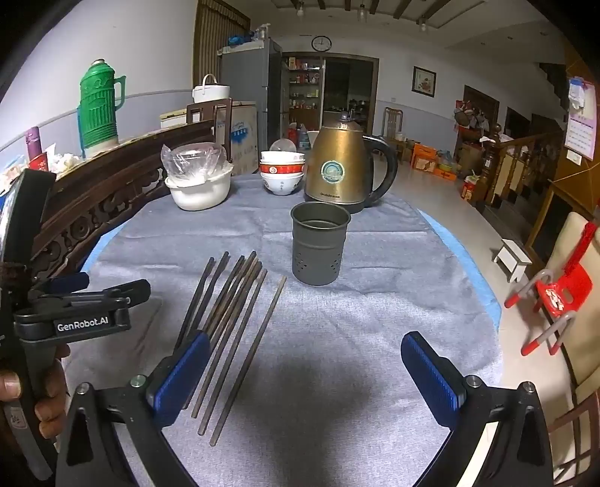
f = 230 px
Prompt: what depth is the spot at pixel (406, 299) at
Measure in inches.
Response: 12.3

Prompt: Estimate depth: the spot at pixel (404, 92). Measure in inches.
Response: 125.6

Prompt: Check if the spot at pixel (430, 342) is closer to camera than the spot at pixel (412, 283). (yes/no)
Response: Yes

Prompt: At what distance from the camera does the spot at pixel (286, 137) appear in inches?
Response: 142.0

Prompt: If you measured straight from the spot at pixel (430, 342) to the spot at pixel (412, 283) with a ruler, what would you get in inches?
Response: 4.6

